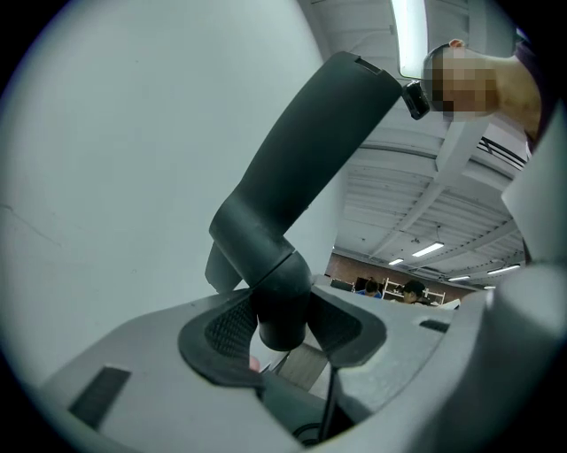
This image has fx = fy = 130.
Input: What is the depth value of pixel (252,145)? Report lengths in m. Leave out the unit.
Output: 0.305
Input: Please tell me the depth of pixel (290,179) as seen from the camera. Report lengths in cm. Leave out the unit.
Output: 7.1
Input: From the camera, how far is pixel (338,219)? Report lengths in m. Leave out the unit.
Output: 1.944
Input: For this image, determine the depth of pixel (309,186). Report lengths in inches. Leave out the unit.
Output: 2.8
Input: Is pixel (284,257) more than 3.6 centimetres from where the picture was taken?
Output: Yes.
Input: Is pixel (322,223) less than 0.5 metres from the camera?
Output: No.
